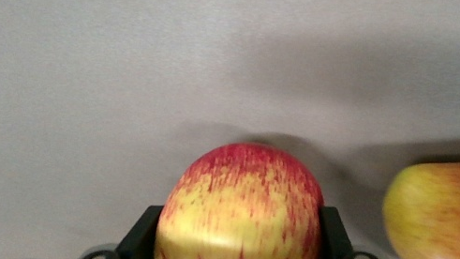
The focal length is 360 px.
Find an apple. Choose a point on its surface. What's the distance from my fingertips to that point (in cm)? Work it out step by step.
Where the fingertips would meet: pixel (241, 235), depth ≈ 16.4 cm
Apple: pixel (239, 241), depth ≈ 11.6 cm
Ahead = object depth − fingertip depth = 11.6 − 16.4 = -4.8 cm
Right of the fingertips ≈ 0.2 cm
Down from the fingertips ≈ -1.6 cm
Distance = √(ahead² + right² + down²) = √((-4.8)² + 0.2² + (-1.6)²) = 5.1 cm
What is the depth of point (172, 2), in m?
0.183
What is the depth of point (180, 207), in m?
0.126
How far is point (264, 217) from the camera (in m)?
0.120
